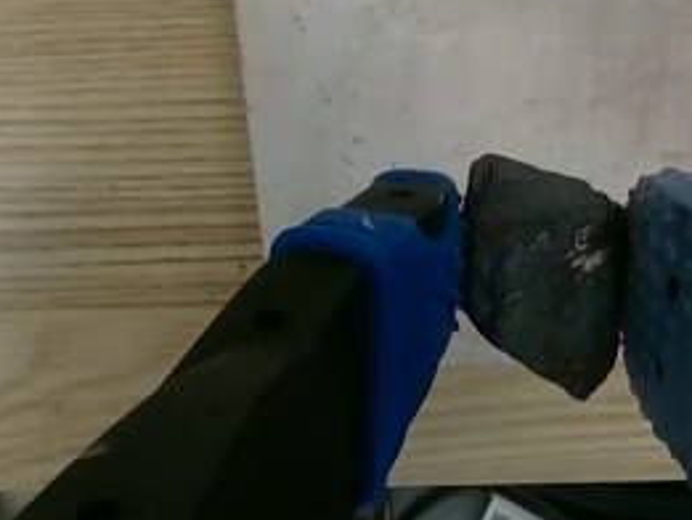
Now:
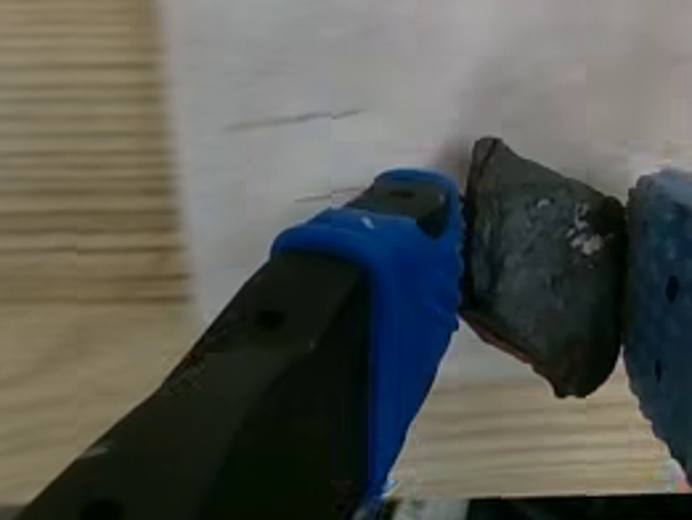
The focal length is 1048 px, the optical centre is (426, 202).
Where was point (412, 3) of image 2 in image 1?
[446, 37]
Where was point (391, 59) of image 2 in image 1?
[430, 85]
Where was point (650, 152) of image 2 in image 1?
[650, 157]
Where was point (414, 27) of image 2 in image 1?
[449, 57]
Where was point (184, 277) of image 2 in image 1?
hidden
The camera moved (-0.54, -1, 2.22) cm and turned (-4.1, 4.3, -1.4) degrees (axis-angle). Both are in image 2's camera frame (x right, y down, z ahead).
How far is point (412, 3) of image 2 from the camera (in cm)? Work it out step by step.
Match in image 1: (446, 37)
Lens distortion: small
With the camera's turn undone = (446, 37) rotated by (4.1, -4.3, 1.4) degrees = (372, -42)
Parallax in y = -42 - 3 = -45 px
Pixels from centre = -42 - 202 = -244 px
Depth = (focal length * move down - pixels from centre * move ahead) / parallax = (1048 * (-1) - (-244) * 2.22) / (-45) = (-1048 - (-541.68)) / (-45) = -506.32 / (-45) = 11.3 cm
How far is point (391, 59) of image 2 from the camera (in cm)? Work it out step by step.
Match in image 1: (430, 85)
Lens distortion: small
With the camera's turn undone = (430, 85) rotated by (4.1, -4.3, 1.4) degrees = (355, 7)
Parallax in y = 7 - 59 = -52 px
Pixels from centre = 7 - 202 = -195 px
Depth = (focal length * move down - pixels from centre * move ahead) / parallax = (1048 * (-1) - (-195) * 2.22) / (-52) = (-1048 - (-432.9)) / (-52) = -615.1 / (-52) = 11.8 cm
